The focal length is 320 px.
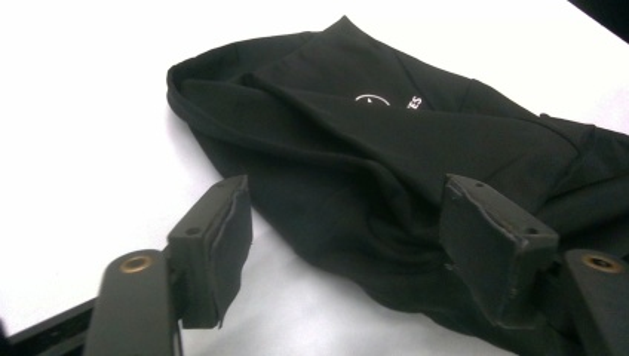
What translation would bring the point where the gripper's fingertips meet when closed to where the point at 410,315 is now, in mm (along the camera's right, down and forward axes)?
(25, 42, 3)

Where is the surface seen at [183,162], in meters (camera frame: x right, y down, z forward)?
(-0.057, -0.007, 0.140)

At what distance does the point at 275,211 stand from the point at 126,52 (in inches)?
4.73

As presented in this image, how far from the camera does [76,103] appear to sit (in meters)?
0.143

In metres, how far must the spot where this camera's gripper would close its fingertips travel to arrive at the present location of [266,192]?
0.036

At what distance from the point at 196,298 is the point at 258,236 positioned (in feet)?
0.199

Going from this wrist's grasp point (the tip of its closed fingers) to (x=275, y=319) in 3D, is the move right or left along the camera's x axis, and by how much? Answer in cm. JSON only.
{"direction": "left", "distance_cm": 2.4}

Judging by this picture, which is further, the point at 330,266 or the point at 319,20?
the point at 319,20

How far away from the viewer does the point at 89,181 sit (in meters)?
0.125

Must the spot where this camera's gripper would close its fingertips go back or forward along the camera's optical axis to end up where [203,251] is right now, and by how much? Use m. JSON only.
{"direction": "back", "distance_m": 0.045}

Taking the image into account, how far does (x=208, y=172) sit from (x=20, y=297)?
72 mm

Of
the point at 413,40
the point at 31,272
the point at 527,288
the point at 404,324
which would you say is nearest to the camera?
the point at 527,288

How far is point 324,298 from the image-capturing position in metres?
0.123

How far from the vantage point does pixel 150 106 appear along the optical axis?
15.2cm

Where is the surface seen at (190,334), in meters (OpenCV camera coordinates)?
(-0.041, 0.052, 0.106)

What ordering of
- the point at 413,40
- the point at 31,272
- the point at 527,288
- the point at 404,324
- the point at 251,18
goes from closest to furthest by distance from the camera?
the point at 527,288 → the point at 31,272 → the point at 404,324 → the point at 251,18 → the point at 413,40

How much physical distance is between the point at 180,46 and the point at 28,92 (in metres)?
0.073

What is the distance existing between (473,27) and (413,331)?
0.275 metres

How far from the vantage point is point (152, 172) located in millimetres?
133

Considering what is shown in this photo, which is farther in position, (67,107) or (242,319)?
(67,107)

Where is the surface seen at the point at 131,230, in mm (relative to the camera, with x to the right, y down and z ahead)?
(-68, 19, 119)

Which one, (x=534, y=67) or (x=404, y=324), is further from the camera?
(x=534, y=67)

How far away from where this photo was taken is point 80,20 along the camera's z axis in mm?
171

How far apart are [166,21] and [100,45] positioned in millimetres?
41

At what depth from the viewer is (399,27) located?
0.255 metres

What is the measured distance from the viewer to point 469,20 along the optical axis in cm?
29.4

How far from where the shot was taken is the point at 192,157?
0.142 metres
